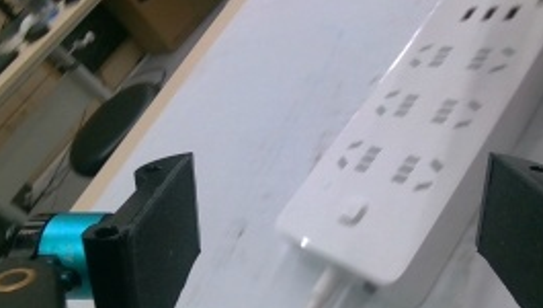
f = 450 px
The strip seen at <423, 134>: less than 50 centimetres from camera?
yes
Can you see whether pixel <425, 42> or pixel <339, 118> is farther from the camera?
pixel <339, 118>
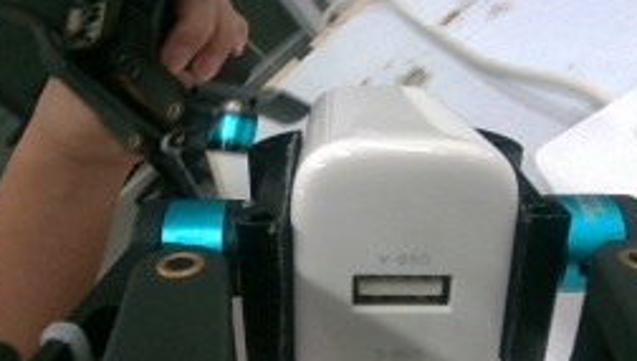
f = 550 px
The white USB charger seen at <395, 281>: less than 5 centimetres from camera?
no
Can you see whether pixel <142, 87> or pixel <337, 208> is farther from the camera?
pixel <142, 87>
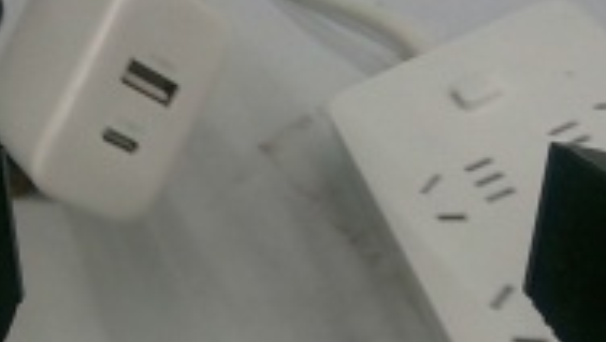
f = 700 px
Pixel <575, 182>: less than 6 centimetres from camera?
no
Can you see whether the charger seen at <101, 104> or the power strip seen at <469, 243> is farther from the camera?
the power strip
